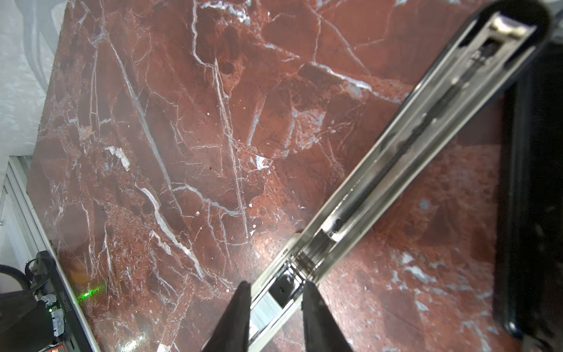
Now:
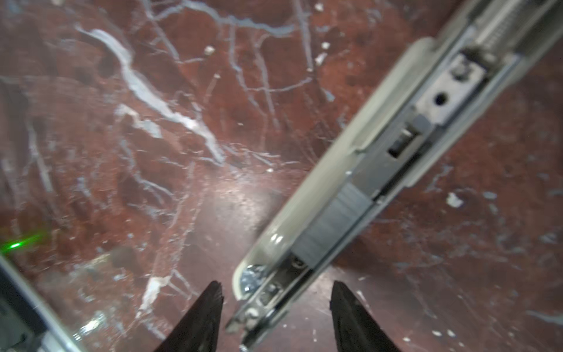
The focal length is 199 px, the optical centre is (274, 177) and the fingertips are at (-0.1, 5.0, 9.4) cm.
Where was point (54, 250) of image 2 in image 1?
[107, 309]
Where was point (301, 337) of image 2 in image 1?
out of view
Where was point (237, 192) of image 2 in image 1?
[210, 300]
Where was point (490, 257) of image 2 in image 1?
out of view
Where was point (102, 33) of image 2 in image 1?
[146, 191]
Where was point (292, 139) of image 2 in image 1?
[239, 274]
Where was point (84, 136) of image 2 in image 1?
[131, 243]
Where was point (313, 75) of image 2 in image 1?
[249, 241]
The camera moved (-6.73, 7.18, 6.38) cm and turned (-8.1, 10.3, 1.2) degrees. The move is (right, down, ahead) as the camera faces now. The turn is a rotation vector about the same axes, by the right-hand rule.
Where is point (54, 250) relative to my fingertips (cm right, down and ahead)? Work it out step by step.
In image 1: (107, 309)
Lens distortion: small, but non-square pixels can throw off triangulation
Depth ≈ 17.3 cm
Right of the camera ≈ -19.2 cm
Down from the camera ≈ 6.0 cm
From the fingertips = (right, down, depth) - fingertips = (-19.2, 6.0, 17.3) - (-0.1, 5.0, 9.4) = (-19.1, 1.0, 7.9) cm
Between the fingers? no
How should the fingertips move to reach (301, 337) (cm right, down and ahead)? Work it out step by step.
In image 1: out of view, so can't triangulate
Depth ≈ 12.2 cm
Right of the camera ≈ 1.7 cm
Down from the camera ≈ 9.2 cm
From the fingertips = (right, down, depth) - fingertips = (1.7, 9.2, 12.2) - (-0.1, 5.0, 9.4) = (1.8, 4.2, 2.8) cm
Between the fingers? no
